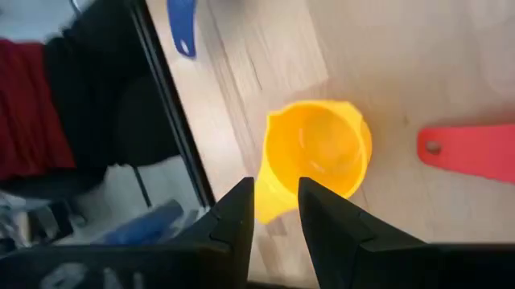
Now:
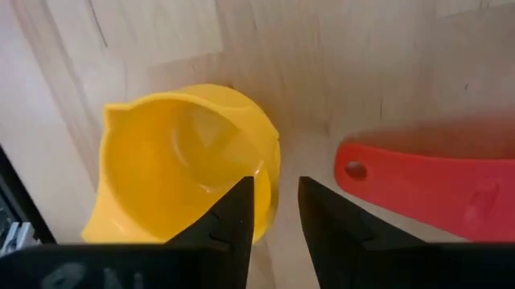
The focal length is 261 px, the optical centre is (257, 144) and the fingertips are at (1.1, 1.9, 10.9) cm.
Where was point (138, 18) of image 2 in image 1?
[279, 70]
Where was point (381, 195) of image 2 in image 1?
[455, 162]
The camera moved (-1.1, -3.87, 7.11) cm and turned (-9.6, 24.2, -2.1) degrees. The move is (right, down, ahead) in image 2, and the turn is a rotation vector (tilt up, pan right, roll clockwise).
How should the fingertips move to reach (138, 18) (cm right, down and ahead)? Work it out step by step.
Match in image 1: (279, 70)
Lens distortion: small
Corrected for the turn = (279, 70) rotated by (9.6, -24.2, 2.1) degrees = (167, 12)
Parallax in x = 167 - 138 = 29 px
Pixels from centre = 167 - 257 = -90 px
Depth = (focal length * move right - pixels from centre * move ahead) / parallax = (261 * (-1.1) - (-90) * 7.11) / 29 = (-287.1 - (-639.9)) / 29 = 352.8 / 29 = 12.2 cm
Right of the camera = (x - centre x) * depth / focal length = (138 - 257) * 12.2 / 261 = -5.6 cm
Down from the camera = (y - centre y) * depth / focal length = (18 - 144) * 12.2 / 261 = -5.9 cm
Offset = (right, down, depth) - fingertips = (-5.6, -5.9, 12.2) - (1.1, 1.9, 10.9) = (-6.7, -7.8, 1.3) cm
If I closed now, would that point be between the fingertips? no
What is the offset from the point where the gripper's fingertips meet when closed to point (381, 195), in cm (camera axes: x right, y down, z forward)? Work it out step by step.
Match in image 1: (455, 162)
Lens distortion: small
Corrected for the turn = (455, 162) rotated by (9.6, -24.2, 2.1) degrees = (317, 122)
Parallax in y = 122 - 195 = -73 px
Pixels from centre = 122 - 144 = -22 px
Depth = (focal length * move down - pixels from centre * move ahead) / parallax = (261 * (-3.87) - (-22) * 7.11) / (-73) = (-1010.07 - (-156.42)) / (-73) = -853.65 / (-73) = 11.7 cm
Right of the camera = (x - centre x) * depth / focal length = (381 - 257) * 11.7 / 261 = 5.6 cm
Down from the camera = (y - centre y) * depth / focal length = (195 - 144) * 11.7 / 261 = 2.3 cm
Offset = (right, down, depth) - fingertips = (5.6, 2.3, 11.7) - (1.1, 1.9, 10.9) = (4.5, 0.4, 0.8) cm
If I closed now, would that point be between the fingertips? maybe
